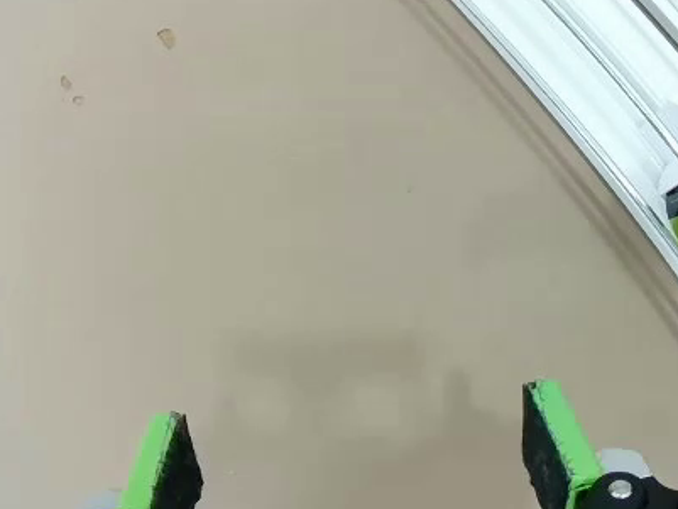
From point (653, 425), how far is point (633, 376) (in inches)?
0.95

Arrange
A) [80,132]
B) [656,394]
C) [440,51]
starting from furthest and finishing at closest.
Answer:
[80,132], [440,51], [656,394]

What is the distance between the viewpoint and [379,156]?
25.6 centimetres

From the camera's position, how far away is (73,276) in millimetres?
273

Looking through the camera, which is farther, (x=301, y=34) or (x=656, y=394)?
(x=301, y=34)

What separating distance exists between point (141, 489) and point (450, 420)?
0.157 meters

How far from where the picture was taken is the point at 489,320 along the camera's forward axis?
0.244 meters

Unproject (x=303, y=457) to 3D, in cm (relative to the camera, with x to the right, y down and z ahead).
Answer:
(-1.5, 8.6, 25.0)

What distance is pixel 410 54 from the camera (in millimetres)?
258

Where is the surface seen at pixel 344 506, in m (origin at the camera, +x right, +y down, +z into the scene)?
(0.001, 0.107, 0.245)

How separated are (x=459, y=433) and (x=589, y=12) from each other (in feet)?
0.625

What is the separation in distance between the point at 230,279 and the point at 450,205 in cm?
9.8

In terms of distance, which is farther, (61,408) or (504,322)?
(61,408)

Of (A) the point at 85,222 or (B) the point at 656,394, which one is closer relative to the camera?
(B) the point at 656,394

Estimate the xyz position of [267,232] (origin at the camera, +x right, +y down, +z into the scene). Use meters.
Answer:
(-0.030, -0.009, 0.261)

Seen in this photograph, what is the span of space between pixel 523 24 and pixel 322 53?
9.0 centimetres

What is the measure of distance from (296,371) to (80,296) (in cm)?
10.9

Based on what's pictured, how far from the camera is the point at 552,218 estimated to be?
0.243 metres

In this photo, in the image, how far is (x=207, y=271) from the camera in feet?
0.863

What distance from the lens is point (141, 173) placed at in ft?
0.894

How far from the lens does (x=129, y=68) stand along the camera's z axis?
279mm

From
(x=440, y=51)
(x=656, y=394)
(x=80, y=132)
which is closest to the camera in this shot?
(x=656, y=394)

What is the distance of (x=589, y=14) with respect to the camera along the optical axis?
0.790 ft
